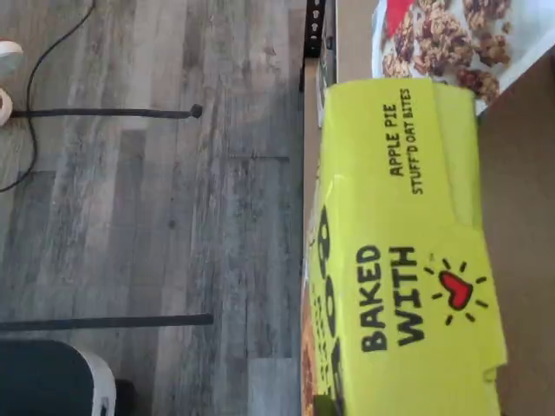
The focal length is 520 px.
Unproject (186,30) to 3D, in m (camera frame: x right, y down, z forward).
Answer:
(-0.238, -0.449, 1.265)

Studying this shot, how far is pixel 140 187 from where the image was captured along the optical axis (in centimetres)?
111.4

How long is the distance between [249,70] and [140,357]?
0.678 meters

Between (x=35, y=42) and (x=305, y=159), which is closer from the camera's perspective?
(x=305, y=159)

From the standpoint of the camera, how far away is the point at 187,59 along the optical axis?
1236 mm

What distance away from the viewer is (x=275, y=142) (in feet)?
3.792

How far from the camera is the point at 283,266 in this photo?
1.054m

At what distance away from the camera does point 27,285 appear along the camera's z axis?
1038mm

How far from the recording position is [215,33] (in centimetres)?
126.3

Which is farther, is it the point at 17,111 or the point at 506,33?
the point at 17,111

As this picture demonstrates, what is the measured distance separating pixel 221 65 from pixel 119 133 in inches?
11.25

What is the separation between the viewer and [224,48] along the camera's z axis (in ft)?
4.091

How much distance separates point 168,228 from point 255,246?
184mm

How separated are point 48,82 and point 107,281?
50.6 centimetres

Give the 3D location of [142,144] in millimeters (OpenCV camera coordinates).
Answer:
(-313, -161, 1153)

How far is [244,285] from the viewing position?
103.8 cm

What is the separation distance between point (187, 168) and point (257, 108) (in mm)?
213

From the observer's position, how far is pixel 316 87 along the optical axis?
43.65 inches

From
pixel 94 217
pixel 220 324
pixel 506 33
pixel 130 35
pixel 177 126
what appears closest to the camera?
pixel 506 33

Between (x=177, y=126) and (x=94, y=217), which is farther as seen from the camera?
(x=177, y=126)

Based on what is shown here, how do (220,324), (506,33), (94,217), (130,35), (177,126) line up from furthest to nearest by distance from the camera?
(130,35)
(177,126)
(94,217)
(220,324)
(506,33)

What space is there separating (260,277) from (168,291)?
0.600 feet

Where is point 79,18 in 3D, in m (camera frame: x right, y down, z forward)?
(-0.499, -0.483, 1.279)
